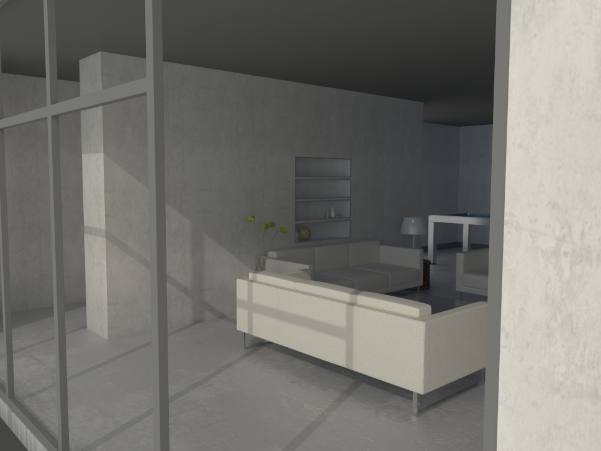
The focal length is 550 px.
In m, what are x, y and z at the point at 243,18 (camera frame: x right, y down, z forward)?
(-0.39, -1.40, 3.71)

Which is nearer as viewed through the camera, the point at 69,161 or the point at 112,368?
the point at 112,368

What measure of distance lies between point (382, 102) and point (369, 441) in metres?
5.05

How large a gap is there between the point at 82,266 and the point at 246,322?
8.99 feet

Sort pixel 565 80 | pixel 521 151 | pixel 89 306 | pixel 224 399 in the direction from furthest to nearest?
pixel 89 306 → pixel 224 399 → pixel 521 151 → pixel 565 80

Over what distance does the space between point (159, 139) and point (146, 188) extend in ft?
10.8

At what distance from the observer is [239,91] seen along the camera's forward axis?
564 cm

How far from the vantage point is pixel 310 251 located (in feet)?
20.1

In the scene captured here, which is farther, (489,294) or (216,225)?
(216,225)

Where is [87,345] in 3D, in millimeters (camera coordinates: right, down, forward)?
(-1821, 1025, 4693)

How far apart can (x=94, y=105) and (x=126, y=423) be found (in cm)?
192

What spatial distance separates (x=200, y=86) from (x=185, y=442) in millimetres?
3465

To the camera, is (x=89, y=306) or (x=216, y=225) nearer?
(x=89, y=306)

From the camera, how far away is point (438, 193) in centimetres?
1099

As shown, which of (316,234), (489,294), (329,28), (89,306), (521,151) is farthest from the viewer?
(316,234)

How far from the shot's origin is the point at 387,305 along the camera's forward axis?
351cm

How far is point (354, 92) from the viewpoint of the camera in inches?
268

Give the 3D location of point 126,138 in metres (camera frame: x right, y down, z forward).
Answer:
(-1.54, -0.77, 4.86)

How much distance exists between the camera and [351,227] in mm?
6916

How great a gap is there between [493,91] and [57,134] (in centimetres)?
556

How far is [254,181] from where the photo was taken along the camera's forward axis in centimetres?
585

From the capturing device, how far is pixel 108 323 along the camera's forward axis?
487cm

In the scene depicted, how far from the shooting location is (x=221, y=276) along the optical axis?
5649mm
